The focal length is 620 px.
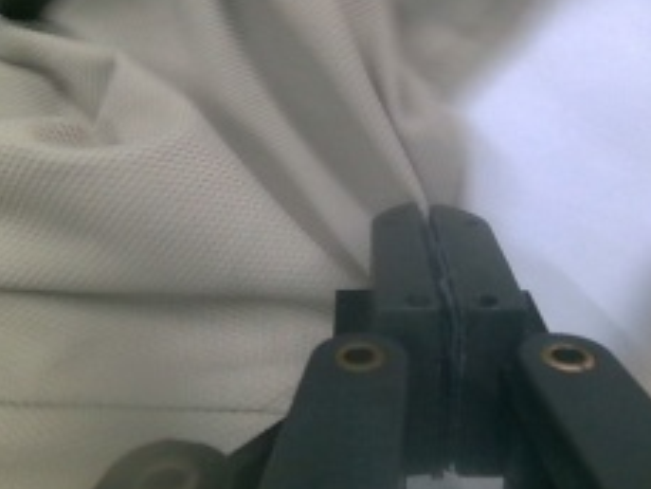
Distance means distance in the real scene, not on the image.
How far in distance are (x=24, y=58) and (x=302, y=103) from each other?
0.186ft

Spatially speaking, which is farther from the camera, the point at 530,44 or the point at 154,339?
the point at 530,44

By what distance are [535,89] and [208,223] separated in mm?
78

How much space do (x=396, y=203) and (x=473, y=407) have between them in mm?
37

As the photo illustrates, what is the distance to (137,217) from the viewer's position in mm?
95

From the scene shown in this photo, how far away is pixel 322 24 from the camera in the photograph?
114 millimetres

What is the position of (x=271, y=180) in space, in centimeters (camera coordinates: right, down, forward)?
(-0.9, -1.1, 10.6)

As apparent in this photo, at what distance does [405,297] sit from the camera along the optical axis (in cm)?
7.8

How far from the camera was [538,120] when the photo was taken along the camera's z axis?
0.417ft

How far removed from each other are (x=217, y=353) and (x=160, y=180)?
0.028 m

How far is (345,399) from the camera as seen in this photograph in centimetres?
6.3

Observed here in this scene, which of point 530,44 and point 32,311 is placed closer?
point 32,311

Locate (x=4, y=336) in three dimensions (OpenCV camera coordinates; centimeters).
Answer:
(-4.7, 1.4, 9.6)

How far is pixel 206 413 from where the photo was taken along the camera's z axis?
0.091 meters

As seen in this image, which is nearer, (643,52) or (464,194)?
(464,194)

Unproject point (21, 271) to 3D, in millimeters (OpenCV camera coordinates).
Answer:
(-45, 4, 96)

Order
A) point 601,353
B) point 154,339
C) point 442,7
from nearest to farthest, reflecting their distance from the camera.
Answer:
1. point 601,353
2. point 154,339
3. point 442,7

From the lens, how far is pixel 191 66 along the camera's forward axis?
12.0 centimetres

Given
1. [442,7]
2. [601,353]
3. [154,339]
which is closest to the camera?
[601,353]

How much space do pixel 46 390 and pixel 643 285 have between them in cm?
10.1

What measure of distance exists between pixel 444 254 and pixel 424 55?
0.055 metres

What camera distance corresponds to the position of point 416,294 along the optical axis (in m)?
0.078

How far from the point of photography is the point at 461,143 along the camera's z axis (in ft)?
0.373
